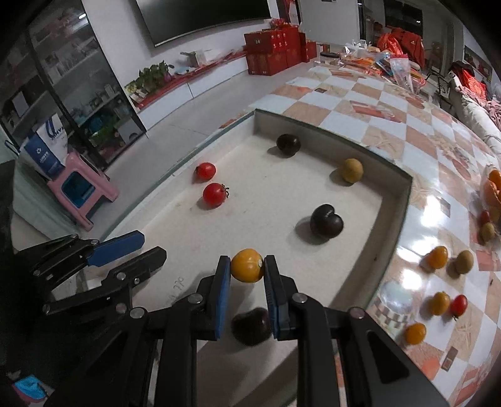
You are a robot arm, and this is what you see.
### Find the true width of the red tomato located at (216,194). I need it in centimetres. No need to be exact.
2 centimetres.

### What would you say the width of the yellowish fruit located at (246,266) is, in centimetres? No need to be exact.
2 centimetres.

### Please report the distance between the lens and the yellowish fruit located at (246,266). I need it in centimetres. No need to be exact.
11 centimetres.

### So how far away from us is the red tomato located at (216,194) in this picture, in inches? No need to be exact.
7 inches.

